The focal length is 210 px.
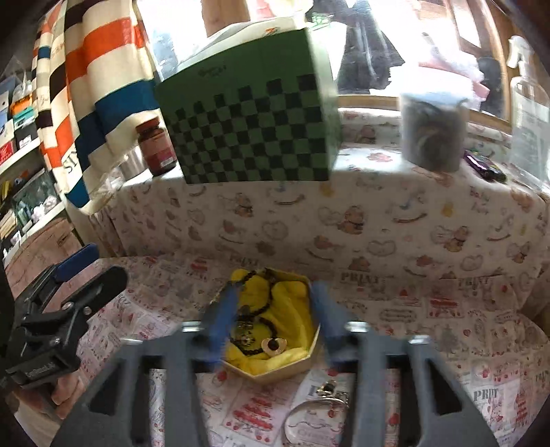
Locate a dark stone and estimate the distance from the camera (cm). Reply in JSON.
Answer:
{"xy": [274, 345], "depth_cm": 19.3}

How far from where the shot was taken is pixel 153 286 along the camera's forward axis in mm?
306

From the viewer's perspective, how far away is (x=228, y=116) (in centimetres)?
16.7

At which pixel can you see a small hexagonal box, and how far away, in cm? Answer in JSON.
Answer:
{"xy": [275, 373], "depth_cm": 15.0}

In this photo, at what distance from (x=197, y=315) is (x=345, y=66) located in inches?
25.49

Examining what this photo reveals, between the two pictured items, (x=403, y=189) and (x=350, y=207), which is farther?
(x=350, y=207)

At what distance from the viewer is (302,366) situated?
0.159 metres

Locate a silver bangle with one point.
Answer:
(316,418)

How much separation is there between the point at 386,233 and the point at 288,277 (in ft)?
0.397

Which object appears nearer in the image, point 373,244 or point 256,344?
point 256,344

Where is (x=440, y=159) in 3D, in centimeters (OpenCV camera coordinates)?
(16.7, -7.3, 15.5)

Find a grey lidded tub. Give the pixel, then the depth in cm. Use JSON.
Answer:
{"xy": [435, 134], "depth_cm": 14.5}

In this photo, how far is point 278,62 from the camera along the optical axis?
0.121 m

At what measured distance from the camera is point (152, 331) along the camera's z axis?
0.224m

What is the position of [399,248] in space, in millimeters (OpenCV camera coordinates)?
(144, 18, 212)

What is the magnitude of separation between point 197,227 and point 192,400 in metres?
0.313

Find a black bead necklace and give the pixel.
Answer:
(265, 306)

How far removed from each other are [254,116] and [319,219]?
0.427ft

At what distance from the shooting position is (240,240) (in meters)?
0.307

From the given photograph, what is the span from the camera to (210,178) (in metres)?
0.224

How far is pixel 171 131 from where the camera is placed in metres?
0.197

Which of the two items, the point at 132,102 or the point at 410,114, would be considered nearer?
the point at 410,114
